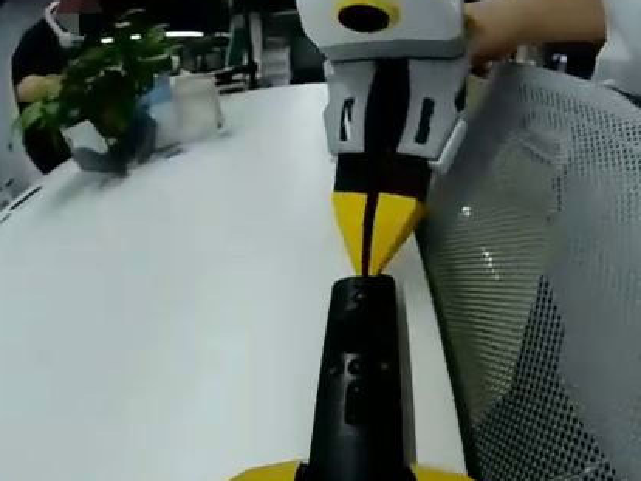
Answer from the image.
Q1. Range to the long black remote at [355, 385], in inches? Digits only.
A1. 4.5

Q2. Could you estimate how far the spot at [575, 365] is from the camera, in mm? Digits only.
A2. 119

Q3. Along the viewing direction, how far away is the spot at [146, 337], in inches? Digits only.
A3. 7.3

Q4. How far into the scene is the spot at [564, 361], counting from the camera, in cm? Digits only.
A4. 12.6

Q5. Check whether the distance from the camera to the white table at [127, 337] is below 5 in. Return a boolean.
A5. False

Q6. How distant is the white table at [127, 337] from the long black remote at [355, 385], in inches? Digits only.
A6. 6.4

